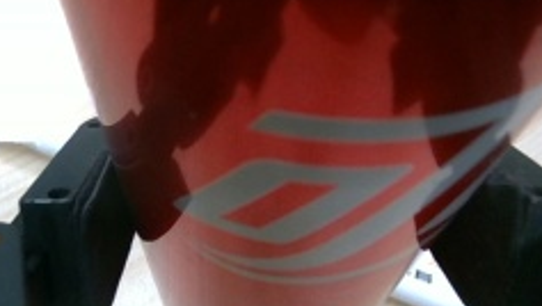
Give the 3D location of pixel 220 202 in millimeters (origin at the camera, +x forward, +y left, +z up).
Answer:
(61, 6, -6)

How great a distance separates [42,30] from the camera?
264mm

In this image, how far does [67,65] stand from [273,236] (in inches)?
8.77

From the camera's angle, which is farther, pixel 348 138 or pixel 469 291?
pixel 469 291

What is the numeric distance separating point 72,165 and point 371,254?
0.049 metres

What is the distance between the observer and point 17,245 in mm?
65

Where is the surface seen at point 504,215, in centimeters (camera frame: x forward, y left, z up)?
(7.8, -3.5, -0.9)

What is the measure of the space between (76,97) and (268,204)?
20.8 centimetres

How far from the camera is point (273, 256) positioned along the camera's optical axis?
0.224 feet

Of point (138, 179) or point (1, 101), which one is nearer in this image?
point (138, 179)

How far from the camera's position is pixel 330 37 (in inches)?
1.59

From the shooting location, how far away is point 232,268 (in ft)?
0.238

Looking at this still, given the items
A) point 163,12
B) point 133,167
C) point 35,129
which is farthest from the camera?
point 35,129

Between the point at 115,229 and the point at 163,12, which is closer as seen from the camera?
the point at 163,12

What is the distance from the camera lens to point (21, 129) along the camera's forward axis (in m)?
0.224

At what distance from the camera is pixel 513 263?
0.250 ft

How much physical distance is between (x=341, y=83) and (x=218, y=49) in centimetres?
1.1

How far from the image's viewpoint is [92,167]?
80 mm

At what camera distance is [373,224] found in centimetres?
6.4

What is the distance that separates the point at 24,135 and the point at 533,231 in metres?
0.211

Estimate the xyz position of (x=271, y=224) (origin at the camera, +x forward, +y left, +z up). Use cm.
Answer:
(6.2, 0.0, -0.9)

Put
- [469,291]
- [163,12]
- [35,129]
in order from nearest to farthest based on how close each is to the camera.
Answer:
1. [163,12]
2. [469,291]
3. [35,129]
